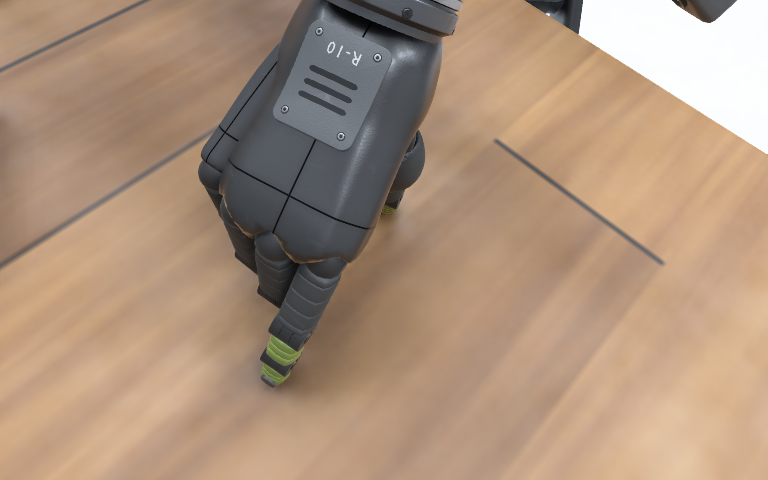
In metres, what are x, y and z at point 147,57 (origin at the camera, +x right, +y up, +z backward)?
(-0.162, 0.125, -0.379)

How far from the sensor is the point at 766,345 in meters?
0.314

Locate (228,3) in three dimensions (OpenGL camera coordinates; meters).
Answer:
(-0.116, 0.177, -0.414)

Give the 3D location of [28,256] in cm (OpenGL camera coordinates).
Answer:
(-19.2, -0.9, -29.8)

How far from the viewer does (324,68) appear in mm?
202

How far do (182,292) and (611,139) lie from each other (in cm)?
29.5

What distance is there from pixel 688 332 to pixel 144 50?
390 millimetres

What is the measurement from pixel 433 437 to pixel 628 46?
1.982m

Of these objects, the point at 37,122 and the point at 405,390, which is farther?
the point at 37,122

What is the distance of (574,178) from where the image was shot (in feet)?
1.188

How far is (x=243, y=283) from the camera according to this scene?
0.993ft

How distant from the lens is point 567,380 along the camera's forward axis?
293 mm

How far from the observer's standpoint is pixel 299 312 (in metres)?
0.227

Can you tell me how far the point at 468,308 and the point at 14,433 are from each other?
0.229 metres

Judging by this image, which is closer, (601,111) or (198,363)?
(198,363)

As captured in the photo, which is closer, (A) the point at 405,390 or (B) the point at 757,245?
(A) the point at 405,390

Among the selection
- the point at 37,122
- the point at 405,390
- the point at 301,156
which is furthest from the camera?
the point at 37,122

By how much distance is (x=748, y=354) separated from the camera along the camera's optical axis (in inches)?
12.23

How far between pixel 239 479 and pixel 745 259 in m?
0.319

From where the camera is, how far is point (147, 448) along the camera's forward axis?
0.257m

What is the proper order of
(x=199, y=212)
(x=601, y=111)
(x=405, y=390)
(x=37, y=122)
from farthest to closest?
1. (x=601, y=111)
2. (x=37, y=122)
3. (x=199, y=212)
4. (x=405, y=390)

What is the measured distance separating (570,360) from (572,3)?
3.054 ft

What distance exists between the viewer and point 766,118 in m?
1.794
